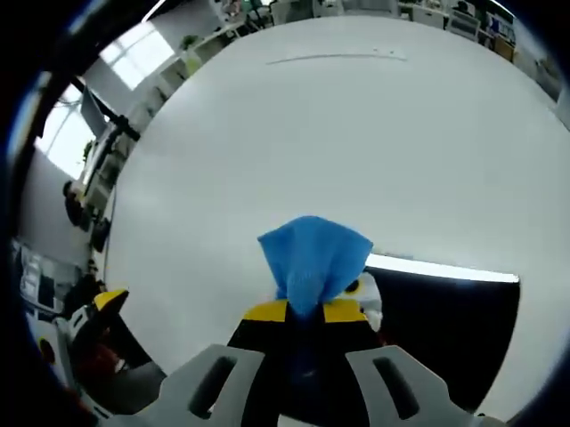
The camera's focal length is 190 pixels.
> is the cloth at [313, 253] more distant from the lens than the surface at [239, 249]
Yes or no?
No
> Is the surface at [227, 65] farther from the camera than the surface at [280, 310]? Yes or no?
Yes
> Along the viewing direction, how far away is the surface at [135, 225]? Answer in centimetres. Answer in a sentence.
The surface at [135, 225] appears at a camera distance of 24.7 centimetres.
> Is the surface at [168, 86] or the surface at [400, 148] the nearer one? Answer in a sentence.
The nearer to the camera, of the surface at [168, 86] and the surface at [400, 148], is the surface at [400, 148].
